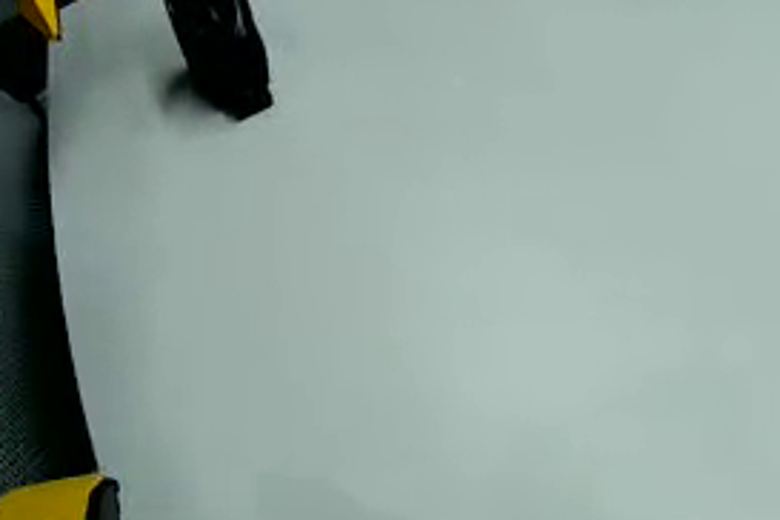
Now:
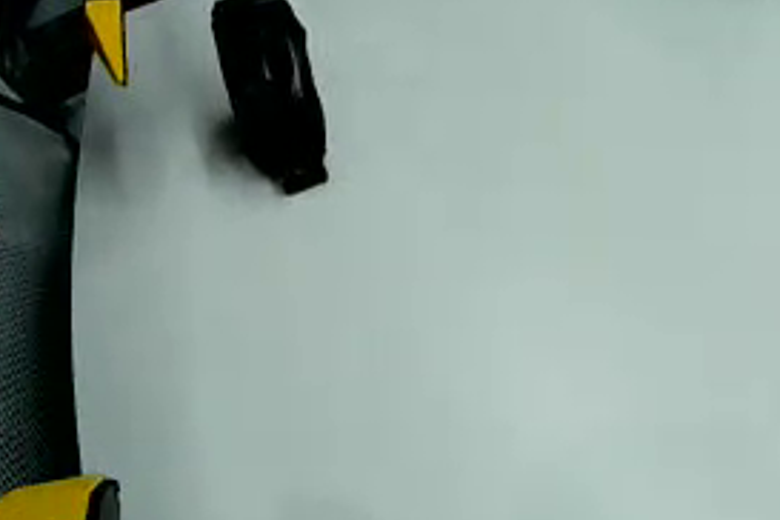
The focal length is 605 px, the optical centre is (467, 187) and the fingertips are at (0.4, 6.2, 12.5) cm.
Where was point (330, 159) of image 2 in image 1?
[275, 90]
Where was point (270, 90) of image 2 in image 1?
[217, 30]
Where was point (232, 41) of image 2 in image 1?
out of view
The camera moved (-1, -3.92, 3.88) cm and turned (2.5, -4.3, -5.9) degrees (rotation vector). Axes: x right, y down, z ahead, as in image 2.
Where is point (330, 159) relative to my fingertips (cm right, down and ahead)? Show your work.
In image 1: (275, 90)
Lens distortion: too large to triangulate
Depth ≈ 31.8 cm
Right of the camera = (x - centre x) * depth / focal length = (330 - 467) * 31.8 / 605 = -7.2 cm
Down from the camera = (y - centre y) * depth / focal length = (159 - 187) * 31.8 / 605 = -1.5 cm
From the fingertips = (right, down, depth) - fingertips = (-7.2, -1.5, 31.8) - (0.4, 6.2, 12.5) = (-7.6, -7.7, 19.3) cm
Between the fingers? no
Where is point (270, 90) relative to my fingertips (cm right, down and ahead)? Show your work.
In image 1: (217, 30)
Lens distortion: too large to triangulate
Depth ≈ 29.0 cm
Right of the camera ≈ -9.9 cm
Down from the camera ≈ -4.9 cm
From the fingertips = (right, down, depth) - fingertips = (-9.9, -4.9, 29.0) - (0.4, 6.2, 12.5) = (-10.3, -11.1, 16.5) cm
Between the fingers? no
